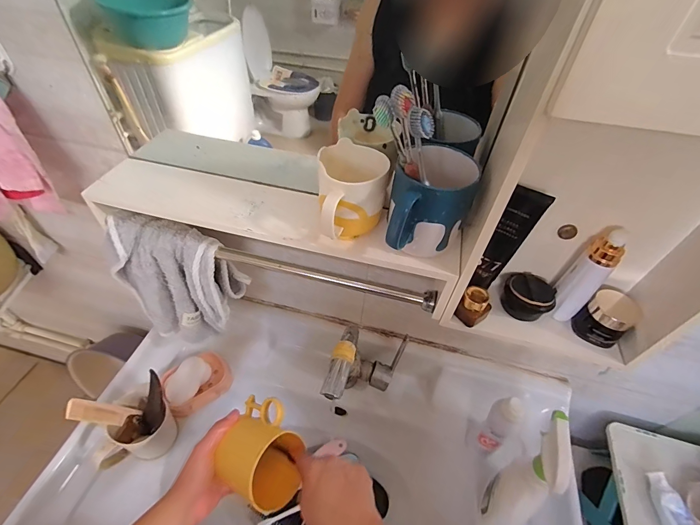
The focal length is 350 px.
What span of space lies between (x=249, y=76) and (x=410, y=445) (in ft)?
8.711

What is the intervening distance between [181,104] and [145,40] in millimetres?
352

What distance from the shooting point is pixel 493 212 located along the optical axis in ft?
1.061

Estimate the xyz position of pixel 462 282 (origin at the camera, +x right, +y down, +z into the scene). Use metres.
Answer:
(0.129, 0.023, 0.395)

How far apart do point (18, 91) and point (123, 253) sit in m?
0.273

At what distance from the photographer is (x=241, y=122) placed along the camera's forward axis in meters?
2.316

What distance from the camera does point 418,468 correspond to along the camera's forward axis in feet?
2.135

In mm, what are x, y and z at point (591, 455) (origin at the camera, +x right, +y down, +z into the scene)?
(517, 413, 740)

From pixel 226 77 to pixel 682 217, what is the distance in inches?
84.73

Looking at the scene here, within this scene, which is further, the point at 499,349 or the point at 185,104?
the point at 185,104

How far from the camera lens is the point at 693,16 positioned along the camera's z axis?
18.8 cm

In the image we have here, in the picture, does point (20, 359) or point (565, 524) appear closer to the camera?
point (565, 524)

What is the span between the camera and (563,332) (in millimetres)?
459

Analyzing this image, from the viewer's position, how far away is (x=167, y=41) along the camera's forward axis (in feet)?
6.014

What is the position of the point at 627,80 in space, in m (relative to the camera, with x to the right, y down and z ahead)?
(0.174, -0.114, 0.217)

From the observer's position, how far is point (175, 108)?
180.2cm

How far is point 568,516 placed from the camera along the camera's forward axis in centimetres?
52.4

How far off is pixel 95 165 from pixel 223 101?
1682 mm

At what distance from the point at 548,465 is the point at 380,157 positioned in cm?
42.0

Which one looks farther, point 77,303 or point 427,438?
point 77,303

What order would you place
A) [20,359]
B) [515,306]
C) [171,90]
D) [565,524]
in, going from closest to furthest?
[515,306] → [565,524] → [20,359] → [171,90]

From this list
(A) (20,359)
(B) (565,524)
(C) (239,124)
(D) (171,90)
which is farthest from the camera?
(C) (239,124)

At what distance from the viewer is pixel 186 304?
55.0cm
